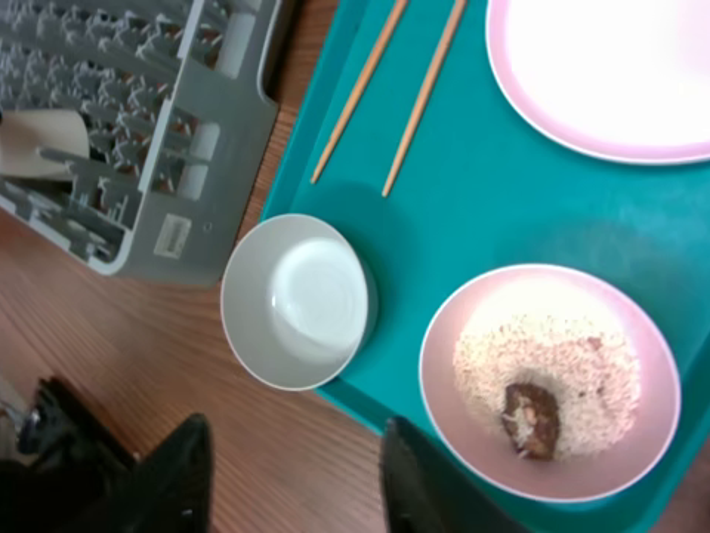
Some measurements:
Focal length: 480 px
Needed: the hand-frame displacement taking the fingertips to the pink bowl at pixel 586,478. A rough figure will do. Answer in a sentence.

The fingertips will meet the pink bowl at pixel 586,478 after a gripper-frame move of 6 inches to the right, 5 inches down and 4 inches forward.

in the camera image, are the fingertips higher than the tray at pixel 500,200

No.

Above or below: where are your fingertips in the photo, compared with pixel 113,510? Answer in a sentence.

The fingertips appear above pixel 113,510 in the photo.

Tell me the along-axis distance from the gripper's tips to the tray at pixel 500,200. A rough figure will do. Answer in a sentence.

Only counting the approach direction, the tray at pixel 500,200 is forward of the fingertip plane by 9 inches.

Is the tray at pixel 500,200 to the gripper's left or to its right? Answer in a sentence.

Compared with the jaws, the tray at pixel 500,200 is off to the right.

